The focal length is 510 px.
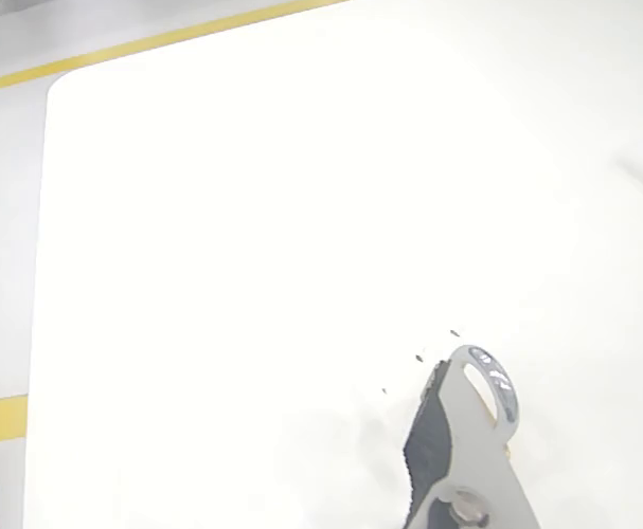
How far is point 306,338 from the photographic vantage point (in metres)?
0.267

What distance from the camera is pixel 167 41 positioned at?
191.2 cm

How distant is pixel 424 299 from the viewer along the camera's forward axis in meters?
0.284

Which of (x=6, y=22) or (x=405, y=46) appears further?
(x=6, y=22)

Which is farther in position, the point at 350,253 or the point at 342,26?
the point at 342,26

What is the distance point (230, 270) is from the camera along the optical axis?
0.295 meters

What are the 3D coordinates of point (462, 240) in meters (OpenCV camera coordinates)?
(0.076, -0.012, 0.310)

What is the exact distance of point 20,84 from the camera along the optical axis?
181.3 cm

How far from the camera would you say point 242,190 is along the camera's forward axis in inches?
13.30

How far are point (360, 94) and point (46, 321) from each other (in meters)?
0.272

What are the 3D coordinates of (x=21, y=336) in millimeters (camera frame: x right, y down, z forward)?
(-688, 158, 1055)

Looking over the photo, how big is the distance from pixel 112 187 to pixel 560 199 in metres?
0.277

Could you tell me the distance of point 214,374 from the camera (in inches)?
9.91

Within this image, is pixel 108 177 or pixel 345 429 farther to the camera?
pixel 108 177

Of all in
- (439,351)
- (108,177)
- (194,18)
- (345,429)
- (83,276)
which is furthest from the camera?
(194,18)

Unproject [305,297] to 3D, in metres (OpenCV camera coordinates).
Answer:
(-0.008, 0.018, 0.284)

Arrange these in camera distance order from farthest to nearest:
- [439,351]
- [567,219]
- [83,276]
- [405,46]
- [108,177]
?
[405,46] > [108,177] > [567,219] > [83,276] > [439,351]

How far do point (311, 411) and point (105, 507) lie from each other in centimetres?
10.8

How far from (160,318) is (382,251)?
0.428 feet

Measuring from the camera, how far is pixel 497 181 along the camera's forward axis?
0.339m

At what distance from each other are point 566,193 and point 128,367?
266 millimetres

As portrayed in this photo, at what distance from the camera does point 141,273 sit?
0.294m

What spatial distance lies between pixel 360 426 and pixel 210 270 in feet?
0.407
